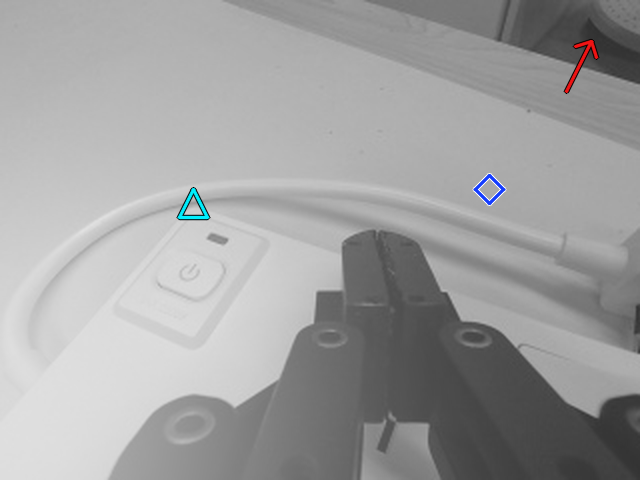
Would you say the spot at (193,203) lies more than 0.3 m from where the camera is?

no

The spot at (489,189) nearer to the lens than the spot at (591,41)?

yes

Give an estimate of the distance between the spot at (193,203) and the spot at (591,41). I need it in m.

about 1.695 m

